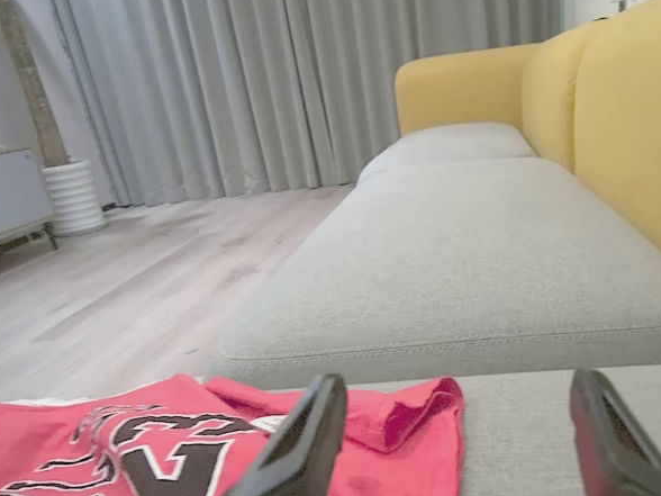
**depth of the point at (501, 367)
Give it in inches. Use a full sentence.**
The distance between the lens and the point at (501, 367) is 19.6 inches.

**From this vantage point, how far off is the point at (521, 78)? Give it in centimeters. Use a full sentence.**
Looking through the camera, the point at (521, 78) is about 256.7 centimeters away.

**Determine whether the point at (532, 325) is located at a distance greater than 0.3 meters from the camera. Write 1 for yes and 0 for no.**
1

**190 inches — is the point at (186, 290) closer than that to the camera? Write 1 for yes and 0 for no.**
1

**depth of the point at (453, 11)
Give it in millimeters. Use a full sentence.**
From the viewpoint of this photo, the point at (453, 11) is 3423 millimeters away.

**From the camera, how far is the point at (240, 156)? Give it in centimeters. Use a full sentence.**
The point at (240, 156) lies at roughly 389.8 centimeters from the camera.

